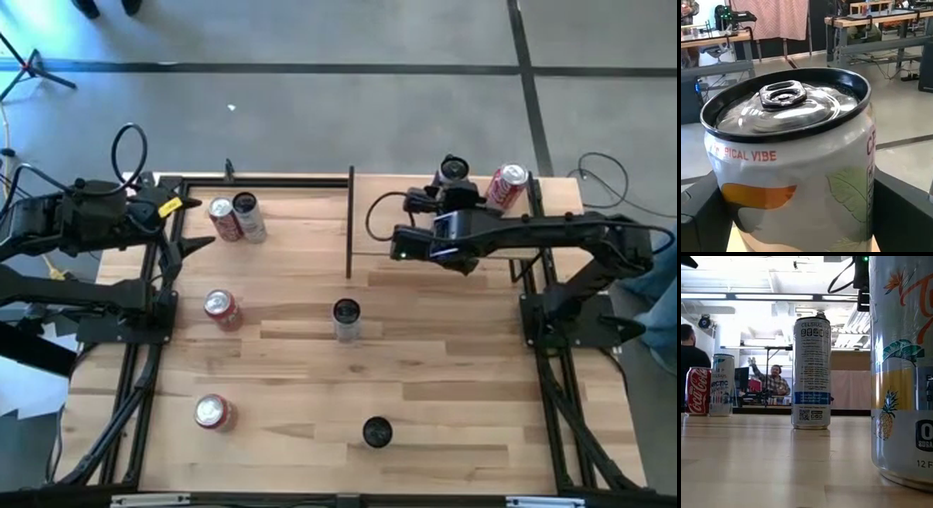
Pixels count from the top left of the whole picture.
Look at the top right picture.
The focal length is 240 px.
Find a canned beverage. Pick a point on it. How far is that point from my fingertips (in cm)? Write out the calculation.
Where the fingertips would meet: pixel (804, 173), depth ≈ 10.9 cm
Canned beverage: pixel (791, 169), depth ≈ 6.5 cm
Forward = object depth − fingertip depth = 6.5 − 10.9 = -4.4 cm
Right of the fingertips ≈ -0.8 cm
Down from the fingertips ≈ -0.8 cm
Total distance = √(forward² + right² + down²) = √((-4.4)² + (-0.8)² + (-0.8)²) = 4.5 cm
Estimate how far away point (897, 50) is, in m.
3.57
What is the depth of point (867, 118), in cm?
7.1
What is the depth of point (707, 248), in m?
0.07
